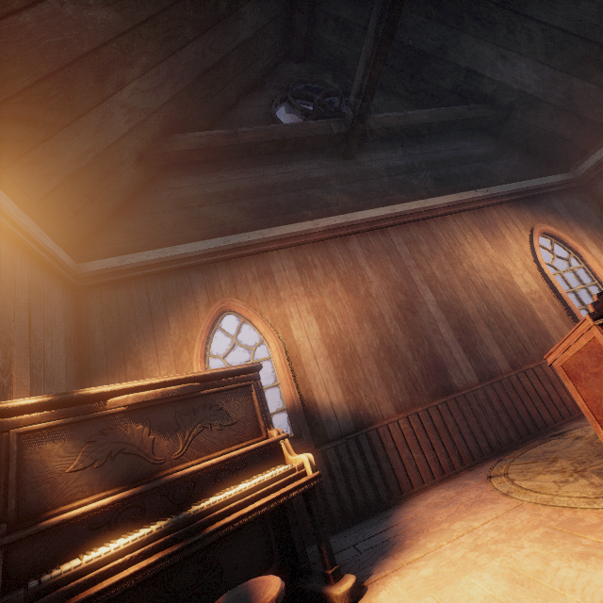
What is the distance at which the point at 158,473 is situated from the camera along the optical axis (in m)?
2.15

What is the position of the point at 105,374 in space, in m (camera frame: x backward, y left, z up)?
(-3.77, 2.45, -0.91)

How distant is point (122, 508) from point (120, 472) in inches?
10.2

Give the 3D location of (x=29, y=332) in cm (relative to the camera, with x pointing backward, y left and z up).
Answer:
(-301, 272, -31)

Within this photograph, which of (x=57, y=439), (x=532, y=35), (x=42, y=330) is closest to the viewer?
(x=57, y=439)

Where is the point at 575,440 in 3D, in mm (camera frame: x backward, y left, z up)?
(-3432, -3115, -1582)

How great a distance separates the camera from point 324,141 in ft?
18.1

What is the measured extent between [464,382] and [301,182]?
431 centimetres

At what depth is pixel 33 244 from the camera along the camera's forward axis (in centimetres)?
329

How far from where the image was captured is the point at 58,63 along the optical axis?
123 inches

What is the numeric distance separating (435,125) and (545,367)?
16.0ft

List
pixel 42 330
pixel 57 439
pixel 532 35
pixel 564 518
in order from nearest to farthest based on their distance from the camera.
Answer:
pixel 57 439 < pixel 564 518 < pixel 42 330 < pixel 532 35

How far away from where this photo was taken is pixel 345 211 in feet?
17.9

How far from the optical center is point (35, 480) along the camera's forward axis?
5.86 feet

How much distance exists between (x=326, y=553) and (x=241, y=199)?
4892 mm

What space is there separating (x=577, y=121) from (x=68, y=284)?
9485 millimetres

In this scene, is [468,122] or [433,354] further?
[468,122]

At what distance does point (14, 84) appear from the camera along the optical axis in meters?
2.88

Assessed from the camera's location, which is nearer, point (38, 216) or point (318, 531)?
point (318, 531)

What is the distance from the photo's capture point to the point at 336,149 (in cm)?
609

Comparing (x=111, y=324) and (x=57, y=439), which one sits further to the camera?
(x=111, y=324)

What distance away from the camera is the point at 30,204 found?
3.54 m

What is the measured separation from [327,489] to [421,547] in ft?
4.39
